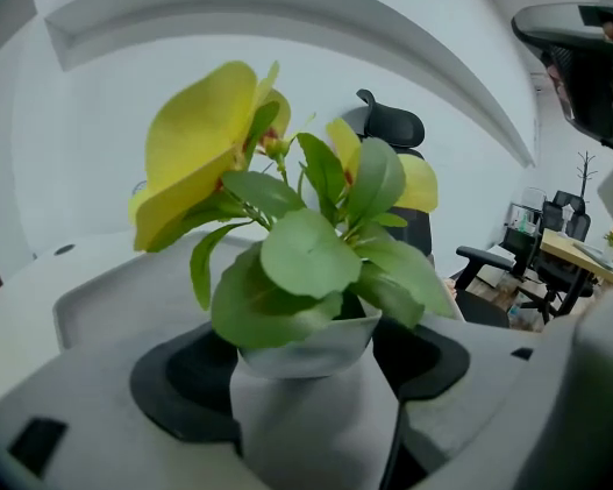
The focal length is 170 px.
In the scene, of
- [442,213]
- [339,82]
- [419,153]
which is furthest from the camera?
[442,213]

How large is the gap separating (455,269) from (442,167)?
1054 mm

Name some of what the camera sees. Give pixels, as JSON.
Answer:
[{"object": "white pot", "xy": [311, 356]}]

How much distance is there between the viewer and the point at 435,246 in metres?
1.028

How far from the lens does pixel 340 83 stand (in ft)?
1.497

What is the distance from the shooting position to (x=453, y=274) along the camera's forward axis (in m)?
1.350

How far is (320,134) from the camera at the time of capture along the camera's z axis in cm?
51.7

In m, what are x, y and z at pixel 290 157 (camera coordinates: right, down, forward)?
(-0.053, -0.281, 0.523)

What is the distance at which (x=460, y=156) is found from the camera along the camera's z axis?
0.807m

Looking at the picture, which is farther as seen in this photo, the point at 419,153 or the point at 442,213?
the point at 442,213

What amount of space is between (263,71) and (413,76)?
687 mm

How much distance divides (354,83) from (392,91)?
19.7 cm

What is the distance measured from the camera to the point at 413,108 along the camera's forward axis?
58.1cm

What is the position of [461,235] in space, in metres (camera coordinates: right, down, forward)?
(1.233, -0.044, 1.142)

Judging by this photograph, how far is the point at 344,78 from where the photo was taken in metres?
0.453

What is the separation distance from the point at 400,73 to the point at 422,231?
709 millimetres

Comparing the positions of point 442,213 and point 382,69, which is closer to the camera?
point 382,69

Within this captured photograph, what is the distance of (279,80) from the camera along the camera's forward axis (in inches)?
15.82
